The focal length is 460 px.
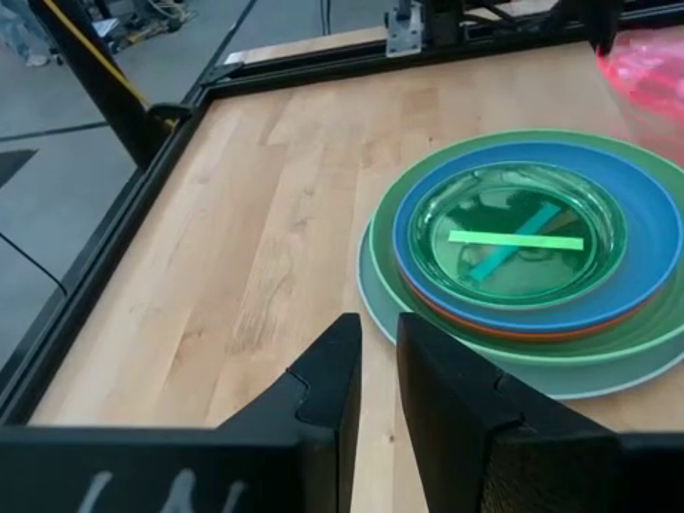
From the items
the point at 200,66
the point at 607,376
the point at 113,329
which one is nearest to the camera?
the point at 607,376

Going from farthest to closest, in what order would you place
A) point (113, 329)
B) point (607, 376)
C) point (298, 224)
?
point (298, 224)
point (113, 329)
point (607, 376)

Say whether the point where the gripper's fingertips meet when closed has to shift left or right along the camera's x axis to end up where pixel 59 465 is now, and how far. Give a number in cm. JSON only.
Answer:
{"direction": "left", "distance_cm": 3.0}

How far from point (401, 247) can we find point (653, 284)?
0.17 m

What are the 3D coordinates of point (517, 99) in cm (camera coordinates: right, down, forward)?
(21.0, -18.8, 55.4)

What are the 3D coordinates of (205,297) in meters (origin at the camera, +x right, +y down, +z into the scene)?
(-0.127, 0.038, 0.428)

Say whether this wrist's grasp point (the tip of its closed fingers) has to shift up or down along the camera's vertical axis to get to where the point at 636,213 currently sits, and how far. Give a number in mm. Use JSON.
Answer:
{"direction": "up", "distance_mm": 52}

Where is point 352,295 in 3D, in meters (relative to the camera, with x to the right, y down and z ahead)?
(0.009, 0.033, 0.394)

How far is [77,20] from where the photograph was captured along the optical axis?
1236 mm

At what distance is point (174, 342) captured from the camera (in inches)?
15.49

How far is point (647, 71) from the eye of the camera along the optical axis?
0.52 metres

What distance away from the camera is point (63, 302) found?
1.456ft

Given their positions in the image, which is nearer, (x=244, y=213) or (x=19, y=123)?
(x=244, y=213)

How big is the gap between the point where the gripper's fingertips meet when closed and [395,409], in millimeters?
216

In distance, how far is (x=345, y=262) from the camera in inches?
16.69

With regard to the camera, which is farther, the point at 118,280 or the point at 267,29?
the point at 267,29

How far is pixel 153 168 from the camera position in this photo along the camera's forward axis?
596 mm

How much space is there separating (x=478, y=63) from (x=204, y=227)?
0.43m

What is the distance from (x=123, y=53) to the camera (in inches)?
158.18

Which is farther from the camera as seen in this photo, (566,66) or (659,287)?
(566,66)

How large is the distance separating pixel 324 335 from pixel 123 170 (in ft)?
9.07

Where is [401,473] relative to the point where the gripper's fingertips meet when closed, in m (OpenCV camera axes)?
(0.027, 0.111, 0.167)

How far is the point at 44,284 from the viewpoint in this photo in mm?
1979

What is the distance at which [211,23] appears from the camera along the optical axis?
4.05 metres

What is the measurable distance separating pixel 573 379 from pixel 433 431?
0.24 metres

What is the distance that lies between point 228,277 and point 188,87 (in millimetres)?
3090

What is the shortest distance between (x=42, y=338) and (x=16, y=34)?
18.582 ft
